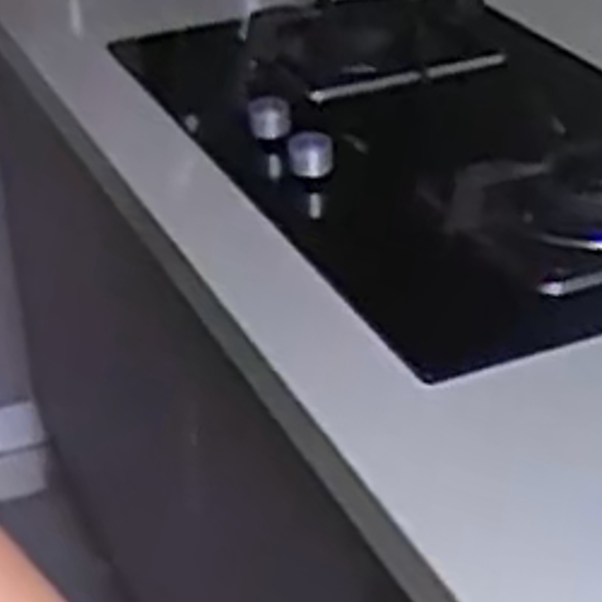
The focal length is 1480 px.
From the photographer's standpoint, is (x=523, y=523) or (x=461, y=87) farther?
(x=461, y=87)

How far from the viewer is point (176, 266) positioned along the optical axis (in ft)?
3.70

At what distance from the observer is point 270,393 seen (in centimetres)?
97.3

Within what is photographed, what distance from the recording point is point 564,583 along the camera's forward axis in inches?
39.87

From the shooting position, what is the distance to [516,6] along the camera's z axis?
1626 mm

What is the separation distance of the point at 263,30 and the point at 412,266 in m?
0.44

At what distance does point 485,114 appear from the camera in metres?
1.35

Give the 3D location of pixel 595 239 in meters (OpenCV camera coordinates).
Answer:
(0.220, -0.046, 1.091)

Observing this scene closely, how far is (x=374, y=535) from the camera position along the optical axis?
0.86 meters

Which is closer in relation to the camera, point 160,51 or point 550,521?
point 550,521

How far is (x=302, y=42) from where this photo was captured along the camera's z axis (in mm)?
1439

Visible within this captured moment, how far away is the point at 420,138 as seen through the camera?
1326 mm

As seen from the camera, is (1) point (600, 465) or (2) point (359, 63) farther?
(2) point (359, 63)

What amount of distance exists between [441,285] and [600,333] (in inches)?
5.08

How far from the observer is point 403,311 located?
110.5cm

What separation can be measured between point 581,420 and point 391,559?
0.886 ft

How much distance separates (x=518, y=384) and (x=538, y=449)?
0.06 meters

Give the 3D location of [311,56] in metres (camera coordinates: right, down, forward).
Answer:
(0.010, -0.236, 1.416)

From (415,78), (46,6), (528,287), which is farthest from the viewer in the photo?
(46,6)

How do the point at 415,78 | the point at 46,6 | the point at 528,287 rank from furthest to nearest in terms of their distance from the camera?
the point at 46,6
the point at 415,78
the point at 528,287

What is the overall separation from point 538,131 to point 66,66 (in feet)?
2.25

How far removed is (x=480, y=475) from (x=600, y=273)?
0.17 meters

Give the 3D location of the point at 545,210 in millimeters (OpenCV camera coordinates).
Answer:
(183, -67, 1094)
